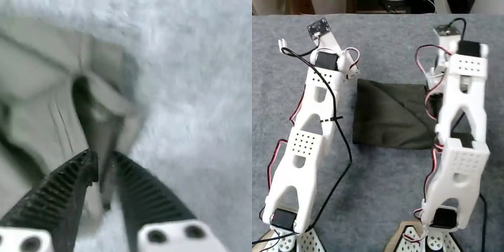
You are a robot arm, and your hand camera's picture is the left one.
The Euclidean distance from the surface at (x=15, y=232) to the surface at (x=234, y=183) measures 176 mm.
The estimated distance from the surface at (x=52, y=204) to the surface at (x=206, y=137) is 131 mm.
From the viewpoint of this photo, the surface at (x=238, y=58) is 163 mm away.
distance from the surface at (x=132, y=96) to the surface at (x=238, y=58) is roughly 74 mm
From the look of it, the surface at (x=206, y=137) is 184 mm from the camera.
Relative to the camera, the surface at (x=198, y=173) sits at a depth of 195 mm.
